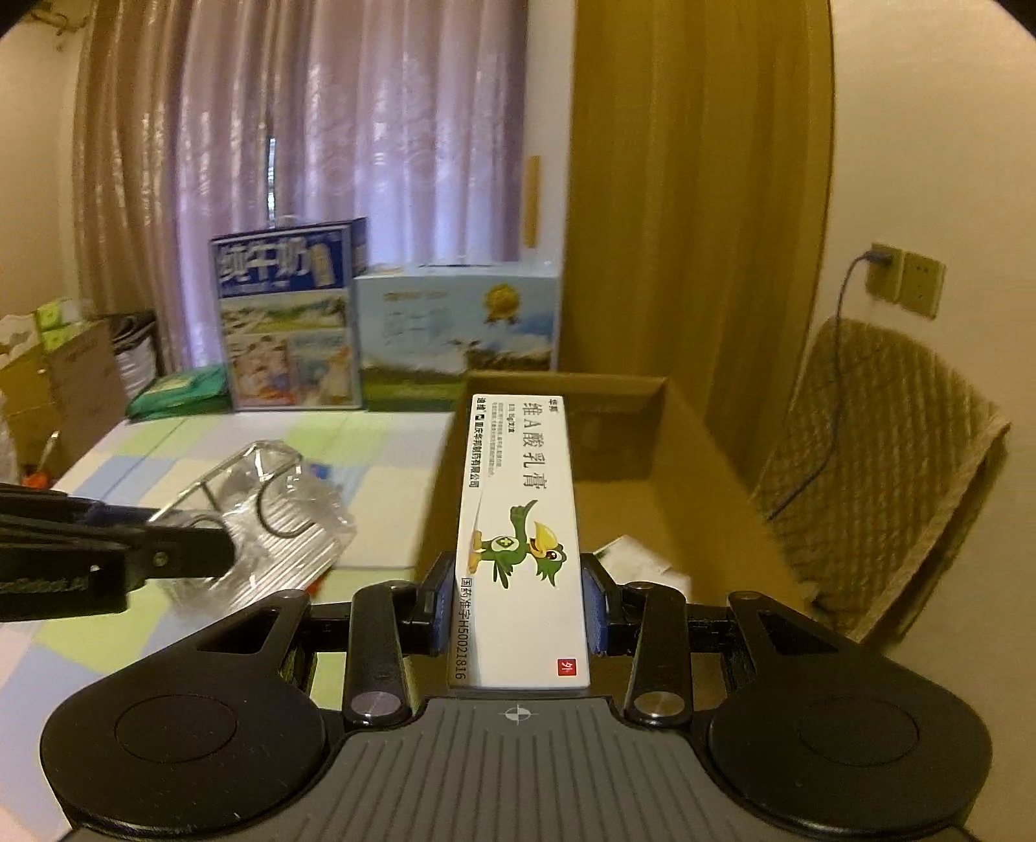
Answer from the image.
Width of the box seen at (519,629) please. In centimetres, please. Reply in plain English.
The width of the box seen at (519,629) is 3.4 centimetres.

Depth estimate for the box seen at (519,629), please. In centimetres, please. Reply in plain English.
From where the picture was taken, the box seen at (519,629) is about 11.5 centimetres away.

